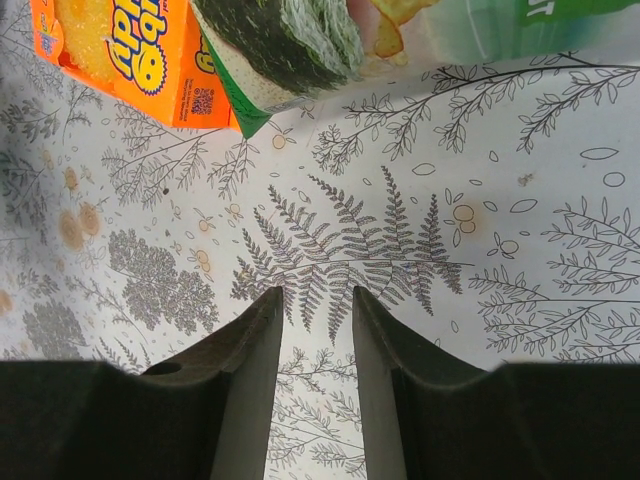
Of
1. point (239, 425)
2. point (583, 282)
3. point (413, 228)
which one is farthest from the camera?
point (413, 228)

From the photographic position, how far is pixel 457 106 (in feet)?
0.546

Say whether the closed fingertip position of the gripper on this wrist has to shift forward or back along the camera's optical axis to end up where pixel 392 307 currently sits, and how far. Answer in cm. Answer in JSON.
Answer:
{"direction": "forward", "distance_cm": 6.1}

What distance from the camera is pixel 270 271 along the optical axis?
0.249 metres

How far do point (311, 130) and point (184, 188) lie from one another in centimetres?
11.1

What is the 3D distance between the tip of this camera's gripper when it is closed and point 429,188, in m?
0.076

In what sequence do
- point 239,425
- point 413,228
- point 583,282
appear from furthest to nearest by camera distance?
1. point 413,228
2. point 583,282
3. point 239,425

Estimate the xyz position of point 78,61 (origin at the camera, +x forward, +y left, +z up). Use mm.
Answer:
(231, 144, 109)

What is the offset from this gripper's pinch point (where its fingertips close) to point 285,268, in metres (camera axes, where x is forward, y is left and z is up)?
(0.093, 0.020, 0.004)

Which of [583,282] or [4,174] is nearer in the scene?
[583,282]

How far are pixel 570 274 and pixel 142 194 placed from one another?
27.8cm

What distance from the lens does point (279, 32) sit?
0.354ft

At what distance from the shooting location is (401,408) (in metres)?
0.058

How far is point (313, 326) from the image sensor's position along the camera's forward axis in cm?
24.2

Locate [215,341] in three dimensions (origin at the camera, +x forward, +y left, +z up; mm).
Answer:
(91, 24, -23)

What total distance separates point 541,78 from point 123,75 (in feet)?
0.657

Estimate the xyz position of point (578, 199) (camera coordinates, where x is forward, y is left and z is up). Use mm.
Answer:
(153, -101, 18)

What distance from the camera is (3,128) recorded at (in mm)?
385

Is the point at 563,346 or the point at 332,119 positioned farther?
the point at 332,119

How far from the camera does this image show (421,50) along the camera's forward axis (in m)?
0.106

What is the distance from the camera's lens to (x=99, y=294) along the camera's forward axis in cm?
37.3

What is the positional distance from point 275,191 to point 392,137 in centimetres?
7.7

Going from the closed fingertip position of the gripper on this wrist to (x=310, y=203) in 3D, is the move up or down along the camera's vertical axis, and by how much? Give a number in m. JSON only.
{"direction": "up", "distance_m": 0.042}

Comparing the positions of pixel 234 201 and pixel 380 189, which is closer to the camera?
pixel 380 189

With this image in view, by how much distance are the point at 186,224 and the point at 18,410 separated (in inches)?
10.19

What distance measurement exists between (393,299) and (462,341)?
0.040 metres

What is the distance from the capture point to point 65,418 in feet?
0.101
